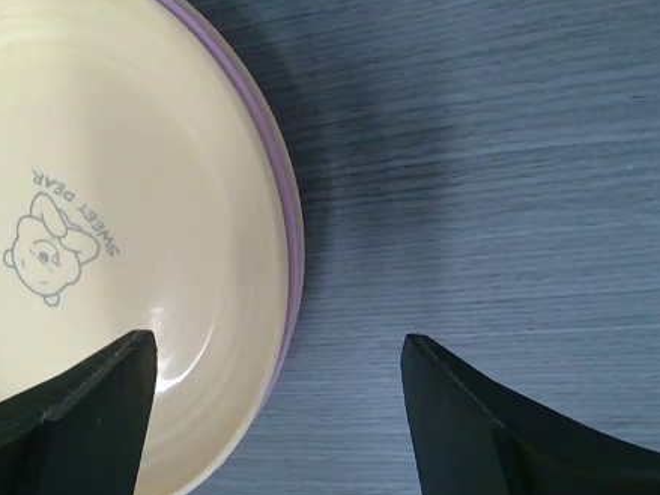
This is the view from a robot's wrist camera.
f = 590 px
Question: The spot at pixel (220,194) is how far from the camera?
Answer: 20.2 centimeters

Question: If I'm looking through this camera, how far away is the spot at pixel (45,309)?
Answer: 23.2 centimeters

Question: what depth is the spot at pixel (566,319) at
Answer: 20.7 centimeters

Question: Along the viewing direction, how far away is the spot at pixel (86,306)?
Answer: 22.8 centimeters

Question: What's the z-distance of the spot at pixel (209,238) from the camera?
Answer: 20.8 centimeters

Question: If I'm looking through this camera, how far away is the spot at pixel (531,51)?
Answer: 18.8 centimeters

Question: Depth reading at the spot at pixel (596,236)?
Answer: 19.8 centimeters

